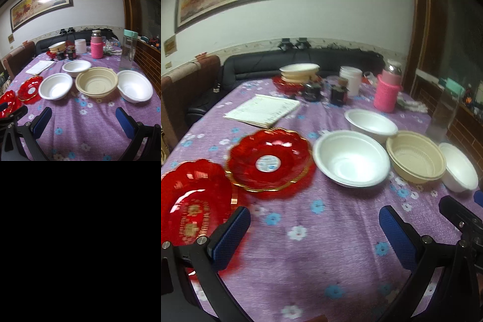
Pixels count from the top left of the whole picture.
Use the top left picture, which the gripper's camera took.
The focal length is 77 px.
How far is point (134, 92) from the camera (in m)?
0.249
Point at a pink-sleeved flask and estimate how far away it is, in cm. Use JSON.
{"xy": [96, 49], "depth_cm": 41.6}
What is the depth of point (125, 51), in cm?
27.5
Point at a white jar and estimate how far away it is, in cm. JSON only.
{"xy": [80, 46], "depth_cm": 50.8}
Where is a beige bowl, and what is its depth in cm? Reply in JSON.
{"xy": [96, 82], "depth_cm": 30.5}
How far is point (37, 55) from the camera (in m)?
1.420
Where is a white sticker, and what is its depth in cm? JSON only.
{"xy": [31, 91], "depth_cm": 30.7}
